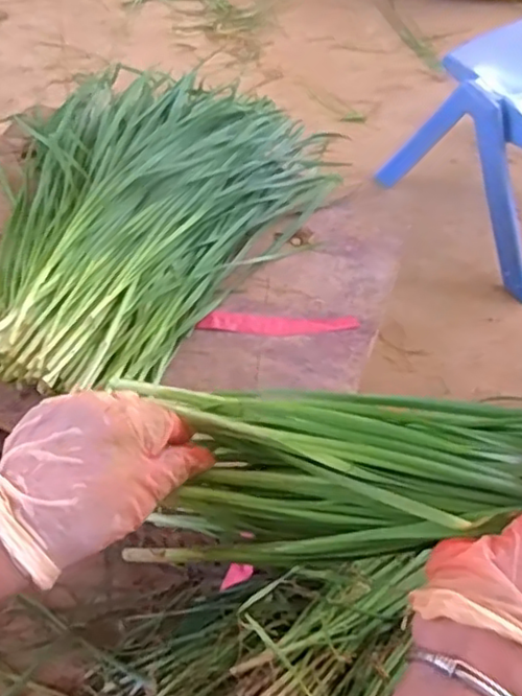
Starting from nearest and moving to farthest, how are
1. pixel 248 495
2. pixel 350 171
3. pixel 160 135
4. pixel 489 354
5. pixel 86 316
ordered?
pixel 248 495 → pixel 86 316 → pixel 160 135 → pixel 489 354 → pixel 350 171

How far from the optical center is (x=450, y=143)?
122.4 cm

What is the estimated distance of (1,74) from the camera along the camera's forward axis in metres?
1.299

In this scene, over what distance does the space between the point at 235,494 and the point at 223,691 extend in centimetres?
34.9

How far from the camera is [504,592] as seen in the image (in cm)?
32.0

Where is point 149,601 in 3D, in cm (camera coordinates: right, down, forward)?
(-12.6, 28.4, 76.8)

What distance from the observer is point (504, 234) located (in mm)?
1026

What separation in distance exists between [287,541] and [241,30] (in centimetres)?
130.3

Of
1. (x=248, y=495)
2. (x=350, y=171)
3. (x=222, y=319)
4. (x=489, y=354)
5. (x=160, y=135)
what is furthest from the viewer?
(x=350, y=171)

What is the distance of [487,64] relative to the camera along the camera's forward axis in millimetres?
1057

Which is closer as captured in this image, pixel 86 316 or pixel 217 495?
pixel 217 495

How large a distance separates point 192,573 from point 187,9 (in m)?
1.212

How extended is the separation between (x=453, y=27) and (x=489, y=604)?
1479 millimetres

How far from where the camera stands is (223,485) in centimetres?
41.1

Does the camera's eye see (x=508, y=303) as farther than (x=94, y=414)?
Yes

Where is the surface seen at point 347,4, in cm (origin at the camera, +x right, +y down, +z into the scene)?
(20.3, -81.0, 153.9)

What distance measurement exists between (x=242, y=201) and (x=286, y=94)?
0.702 m

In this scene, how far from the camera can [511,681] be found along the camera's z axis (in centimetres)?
30.8

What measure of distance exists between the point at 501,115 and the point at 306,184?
0.398 metres

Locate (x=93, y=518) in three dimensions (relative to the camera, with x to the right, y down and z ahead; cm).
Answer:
(-8.7, 8.8, 34.8)

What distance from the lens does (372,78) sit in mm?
1378

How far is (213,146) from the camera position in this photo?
71.1cm

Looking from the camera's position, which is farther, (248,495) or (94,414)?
(248,495)
